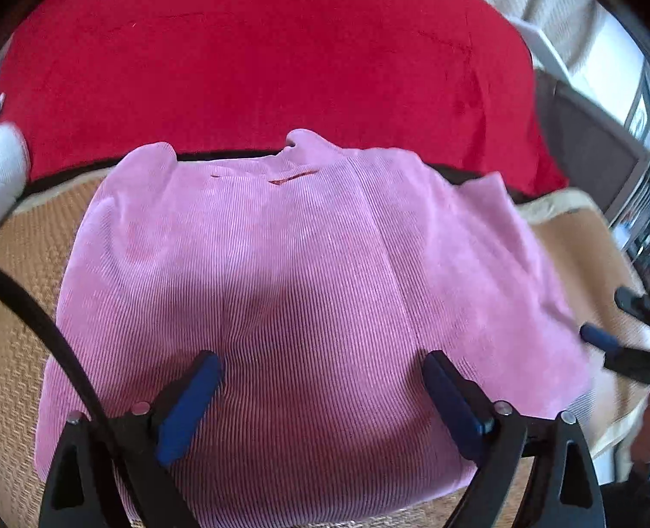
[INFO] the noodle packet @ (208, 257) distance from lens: Noodle packet not visible
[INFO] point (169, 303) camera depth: 11.4 cm
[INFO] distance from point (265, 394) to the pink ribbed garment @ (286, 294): 4.7 cm
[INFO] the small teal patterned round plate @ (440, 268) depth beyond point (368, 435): Not in frame
